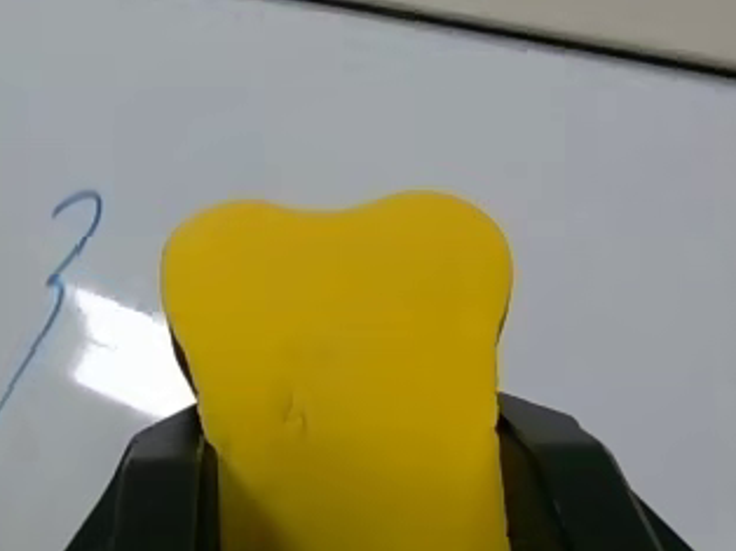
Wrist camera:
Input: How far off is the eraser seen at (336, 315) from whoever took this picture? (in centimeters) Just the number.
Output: 9.7
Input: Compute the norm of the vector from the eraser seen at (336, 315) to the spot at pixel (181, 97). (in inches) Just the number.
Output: 6.9
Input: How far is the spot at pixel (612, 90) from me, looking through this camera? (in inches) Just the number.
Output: 9.5
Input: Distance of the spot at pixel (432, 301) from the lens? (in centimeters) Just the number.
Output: 9.9
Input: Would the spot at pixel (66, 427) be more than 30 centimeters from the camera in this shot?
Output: No.
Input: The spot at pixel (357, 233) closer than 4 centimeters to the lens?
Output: No.
